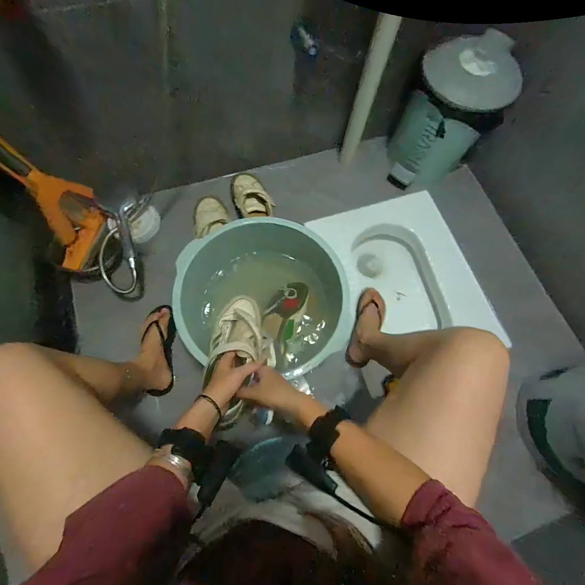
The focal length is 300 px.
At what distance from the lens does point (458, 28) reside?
741 mm

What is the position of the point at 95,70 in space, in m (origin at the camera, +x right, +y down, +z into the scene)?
(-0.444, -0.499, 0.670)

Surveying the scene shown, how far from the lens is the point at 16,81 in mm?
583

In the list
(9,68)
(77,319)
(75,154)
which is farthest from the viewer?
(77,319)

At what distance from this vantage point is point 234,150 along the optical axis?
3.171 ft

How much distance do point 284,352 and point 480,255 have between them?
86.8cm

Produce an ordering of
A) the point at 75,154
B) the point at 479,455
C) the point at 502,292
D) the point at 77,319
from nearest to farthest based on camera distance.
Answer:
1. the point at 479,455
2. the point at 75,154
3. the point at 77,319
4. the point at 502,292

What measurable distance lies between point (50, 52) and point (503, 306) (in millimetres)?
1420

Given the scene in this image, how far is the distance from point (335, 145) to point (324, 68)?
21.9 cm

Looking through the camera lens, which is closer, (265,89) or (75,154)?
(75,154)

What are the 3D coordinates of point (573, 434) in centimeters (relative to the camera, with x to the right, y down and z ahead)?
(63.9, 32.3, 67.7)

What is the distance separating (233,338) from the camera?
53.5 centimetres

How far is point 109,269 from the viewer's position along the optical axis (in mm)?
825

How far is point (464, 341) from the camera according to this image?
0.43 metres

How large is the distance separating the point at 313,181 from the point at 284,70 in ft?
1.13

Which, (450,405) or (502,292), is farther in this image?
(502,292)

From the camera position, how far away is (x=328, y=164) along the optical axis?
1.05 meters

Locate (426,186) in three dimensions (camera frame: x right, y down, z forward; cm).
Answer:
(45.7, -36.0, 101.3)

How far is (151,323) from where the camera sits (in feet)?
2.57

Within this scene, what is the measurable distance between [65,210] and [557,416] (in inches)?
51.74

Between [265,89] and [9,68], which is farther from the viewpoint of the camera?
[265,89]

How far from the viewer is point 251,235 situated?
2.429 feet

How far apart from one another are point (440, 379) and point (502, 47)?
0.84m
